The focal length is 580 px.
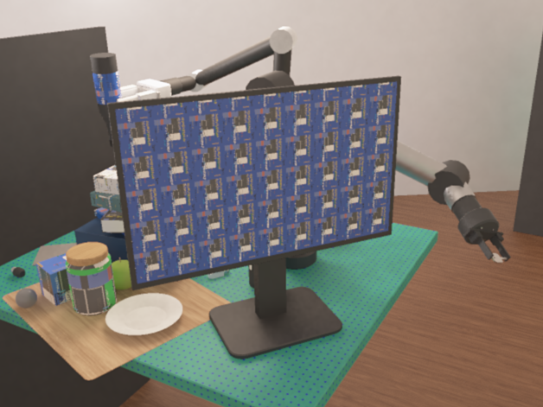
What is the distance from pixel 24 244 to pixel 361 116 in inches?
44.07

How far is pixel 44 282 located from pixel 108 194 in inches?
9.19

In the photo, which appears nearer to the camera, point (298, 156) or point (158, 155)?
point (158, 155)

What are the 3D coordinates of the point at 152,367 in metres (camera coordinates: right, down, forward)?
(-0.201, 0.278, 0.985)

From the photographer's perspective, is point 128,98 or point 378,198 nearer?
point 378,198

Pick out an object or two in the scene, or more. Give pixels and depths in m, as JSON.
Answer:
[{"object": "ball", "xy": [26, 298], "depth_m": 1.143}, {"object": "bottle", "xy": [105, 84], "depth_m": 1.419}, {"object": "jar", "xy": [91, 278], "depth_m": 1.097}, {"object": "monitor", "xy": [256, 193], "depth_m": 0.978}]

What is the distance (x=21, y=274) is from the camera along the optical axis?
1.27m

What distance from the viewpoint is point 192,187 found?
93.1 centimetres

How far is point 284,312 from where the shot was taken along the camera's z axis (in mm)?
1102

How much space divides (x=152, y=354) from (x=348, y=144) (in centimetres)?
50.2

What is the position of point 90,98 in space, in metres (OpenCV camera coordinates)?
(-0.551, -0.319, 1.783)

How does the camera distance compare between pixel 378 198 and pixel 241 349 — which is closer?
pixel 241 349

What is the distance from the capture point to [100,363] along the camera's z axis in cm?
99.5

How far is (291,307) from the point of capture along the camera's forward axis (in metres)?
1.12

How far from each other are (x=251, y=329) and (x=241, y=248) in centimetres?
16.1

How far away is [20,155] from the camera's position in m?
1.60

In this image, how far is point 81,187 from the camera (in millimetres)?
1814

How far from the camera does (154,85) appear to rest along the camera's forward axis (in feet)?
5.00
